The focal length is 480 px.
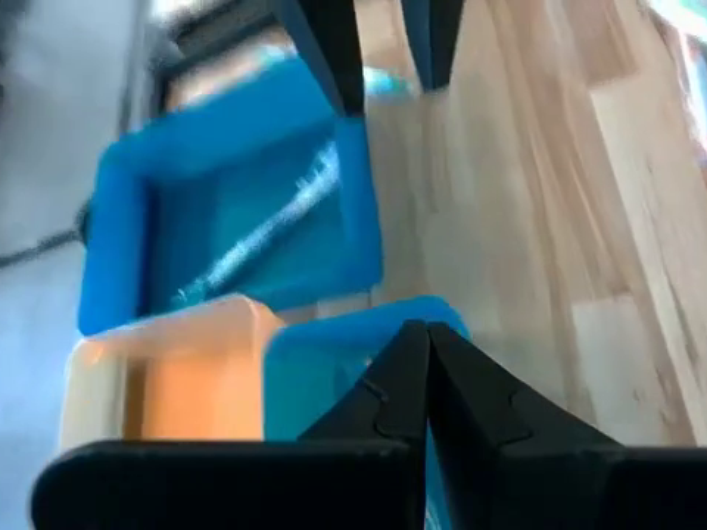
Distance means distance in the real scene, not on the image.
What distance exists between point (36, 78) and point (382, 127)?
336.1cm

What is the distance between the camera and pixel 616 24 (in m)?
0.32

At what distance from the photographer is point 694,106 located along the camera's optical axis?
0.28m

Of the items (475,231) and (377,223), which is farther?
(377,223)

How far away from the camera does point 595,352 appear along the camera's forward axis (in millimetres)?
264

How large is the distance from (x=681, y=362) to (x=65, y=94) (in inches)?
125.83

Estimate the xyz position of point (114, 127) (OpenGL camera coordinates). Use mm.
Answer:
(-1147, 662, -2358)

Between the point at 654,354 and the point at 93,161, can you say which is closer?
the point at 654,354

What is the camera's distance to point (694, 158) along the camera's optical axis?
0.876 feet

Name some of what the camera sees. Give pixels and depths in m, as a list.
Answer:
- blue bin (234, 203): 0.446 m

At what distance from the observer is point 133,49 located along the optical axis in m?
2.51

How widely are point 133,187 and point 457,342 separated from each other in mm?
468

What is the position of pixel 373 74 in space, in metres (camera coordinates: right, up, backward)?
(0.017, 0.161, -0.402)

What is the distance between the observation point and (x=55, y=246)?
7.471ft

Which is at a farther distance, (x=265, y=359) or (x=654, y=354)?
(x=265, y=359)

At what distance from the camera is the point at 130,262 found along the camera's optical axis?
0.46 meters

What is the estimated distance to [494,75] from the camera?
0.35m

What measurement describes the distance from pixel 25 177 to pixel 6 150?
0.37m
